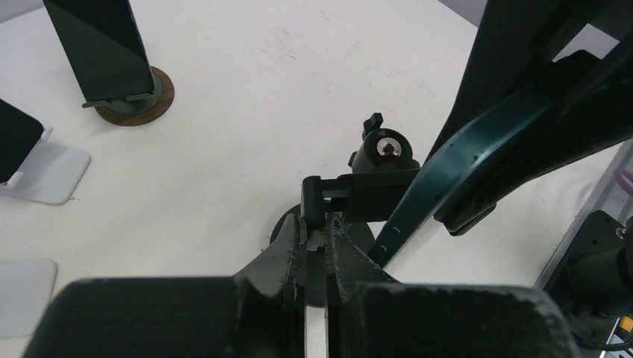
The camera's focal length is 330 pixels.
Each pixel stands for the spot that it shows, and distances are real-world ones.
As the crow flies, the spot at (267, 130) to the spot at (429, 108) is 0.225 meters.
Behind the spot at (29, 123), at a greater camera distance, sits the spot at (159, 138), by 0.076 meters.
In this image, the depth of the spot at (429, 108) is roughly 0.449 meters.
From the camera, the spot at (170, 266) is more distant than the spot at (313, 335) by 0.230 meters.
The vector from the spot at (29, 123) to the spot at (159, 138) has a length of 0.115 meters.
From the look of it, the spot at (267, 130) is 0.402 meters from the camera.
The Euclidean distance from the spot at (605, 334) to the spot at (313, 335) measures 0.410 meters.
The z-distance from the camera to the spot at (605, 334) is 0.339 meters.
